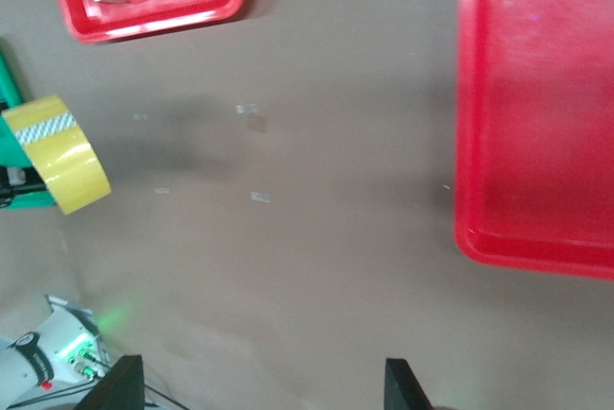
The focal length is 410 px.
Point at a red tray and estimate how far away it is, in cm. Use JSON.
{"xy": [543, 194], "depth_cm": 43.3}
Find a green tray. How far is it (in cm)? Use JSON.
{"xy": [1, 147], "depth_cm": 89.6}
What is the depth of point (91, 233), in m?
0.879
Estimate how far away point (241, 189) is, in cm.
62.9
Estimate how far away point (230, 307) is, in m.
0.762
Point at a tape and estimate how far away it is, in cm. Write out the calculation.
Location: (44, 125)
Endpoints: (30, 103), (91, 202)
Size in pixels = √((91 − 30)² + (202 − 103)²) = 116 px
True size ≈ 10.0 cm
Distance from the camera = focal length × true size / size in pixels = 410 × 10.0 / 116 = 35.3 cm
